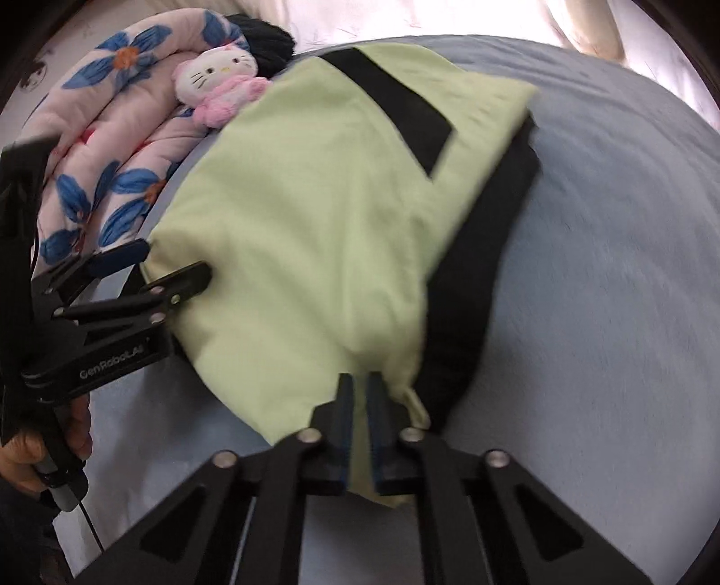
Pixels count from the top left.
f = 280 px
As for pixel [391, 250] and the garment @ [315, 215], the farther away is the garment @ [315, 215].
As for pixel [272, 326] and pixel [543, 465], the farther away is pixel [272, 326].
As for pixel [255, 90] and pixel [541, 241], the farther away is pixel [255, 90].
